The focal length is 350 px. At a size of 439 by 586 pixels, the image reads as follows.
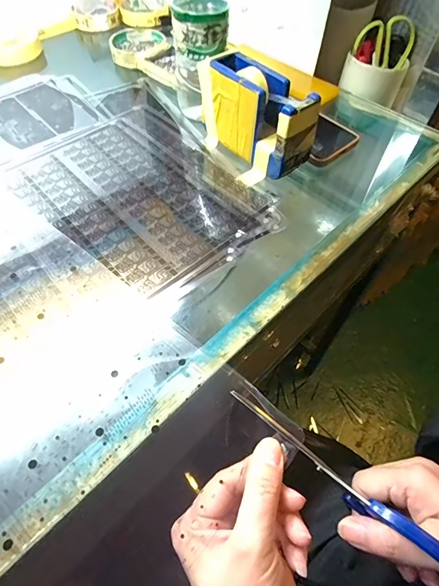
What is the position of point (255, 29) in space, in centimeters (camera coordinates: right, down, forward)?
(5.5, -40.4, 54.3)

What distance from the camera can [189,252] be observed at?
0.326 meters

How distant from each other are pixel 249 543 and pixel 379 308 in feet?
3.847

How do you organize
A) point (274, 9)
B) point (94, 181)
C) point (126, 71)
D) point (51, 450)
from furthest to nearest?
point (126, 71), point (274, 9), point (94, 181), point (51, 450)

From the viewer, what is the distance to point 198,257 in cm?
32.3

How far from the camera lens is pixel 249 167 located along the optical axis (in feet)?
1.314

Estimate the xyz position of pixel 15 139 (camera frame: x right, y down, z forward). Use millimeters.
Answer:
(-246, -185, 425)

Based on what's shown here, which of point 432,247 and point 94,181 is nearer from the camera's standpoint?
point 94,181

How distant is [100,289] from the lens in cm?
30.0

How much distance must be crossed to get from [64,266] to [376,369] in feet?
3.471

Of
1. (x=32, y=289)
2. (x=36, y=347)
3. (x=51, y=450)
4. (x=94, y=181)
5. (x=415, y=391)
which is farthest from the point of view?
(x=415, y=391)

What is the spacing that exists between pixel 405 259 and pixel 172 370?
1.165 meters

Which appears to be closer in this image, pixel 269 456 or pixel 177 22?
pixel 269 456

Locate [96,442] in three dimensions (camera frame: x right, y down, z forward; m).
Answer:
(-0.082, 0.100, 0.237)

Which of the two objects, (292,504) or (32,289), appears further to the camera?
(32,289)

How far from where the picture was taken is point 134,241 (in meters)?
0.334

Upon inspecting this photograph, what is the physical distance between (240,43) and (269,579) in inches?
26.70

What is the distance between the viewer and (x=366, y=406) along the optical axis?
41.59 inches

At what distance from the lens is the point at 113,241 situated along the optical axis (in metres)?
0.333

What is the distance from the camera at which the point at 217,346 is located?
0.924 ft

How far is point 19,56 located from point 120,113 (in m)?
0.258

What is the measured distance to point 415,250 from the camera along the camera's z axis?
119.5 centimetres

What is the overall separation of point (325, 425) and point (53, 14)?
3.687ft
